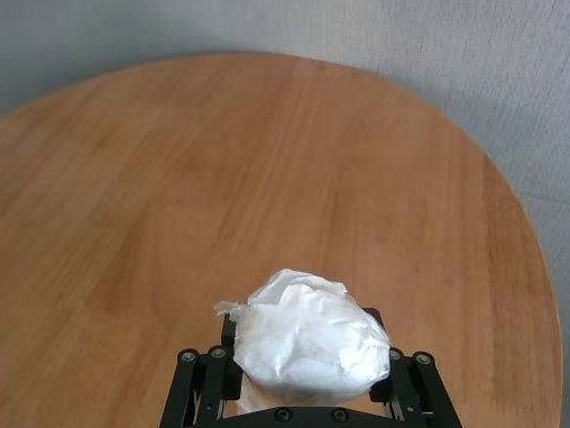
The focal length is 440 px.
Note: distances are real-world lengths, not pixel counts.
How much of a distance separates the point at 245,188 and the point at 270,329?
24.9 cm

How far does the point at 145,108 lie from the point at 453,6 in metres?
0.323

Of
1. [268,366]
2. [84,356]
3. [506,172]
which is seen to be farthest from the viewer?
[506,172]

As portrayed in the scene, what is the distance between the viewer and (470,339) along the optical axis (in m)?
0.268

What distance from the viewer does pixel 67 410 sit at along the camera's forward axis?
0.875ft

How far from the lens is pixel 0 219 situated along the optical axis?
0.388 metres

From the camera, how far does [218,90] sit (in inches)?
19.14

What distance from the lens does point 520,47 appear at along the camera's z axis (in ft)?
1.270

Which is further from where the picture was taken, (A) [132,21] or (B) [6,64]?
(B) [6,64]

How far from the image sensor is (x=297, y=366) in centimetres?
13.3

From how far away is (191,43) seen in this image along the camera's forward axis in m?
0.584

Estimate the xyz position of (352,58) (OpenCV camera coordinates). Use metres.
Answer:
(0.073, -0.168, 0.478)

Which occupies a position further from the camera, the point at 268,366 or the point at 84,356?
the point at 84,356

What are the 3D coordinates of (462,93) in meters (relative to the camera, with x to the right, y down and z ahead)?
(0.178, -0.120, 0.445)

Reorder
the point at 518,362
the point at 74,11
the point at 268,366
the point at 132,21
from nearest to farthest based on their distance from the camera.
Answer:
the point at 268,366 → the point at 518,362 → the point at 132,21 → the point at 74,11

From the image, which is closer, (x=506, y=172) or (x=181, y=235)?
(x=181, y=235)

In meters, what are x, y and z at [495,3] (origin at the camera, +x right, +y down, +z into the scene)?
(0.177, -0.177, 0.372)

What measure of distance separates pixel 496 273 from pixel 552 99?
20.9 centimetres

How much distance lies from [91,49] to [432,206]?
0.618 metres

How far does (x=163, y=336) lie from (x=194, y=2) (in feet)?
1.361

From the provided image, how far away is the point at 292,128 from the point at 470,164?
0.162m

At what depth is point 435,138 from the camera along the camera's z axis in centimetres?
38.9

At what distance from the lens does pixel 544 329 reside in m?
0.266
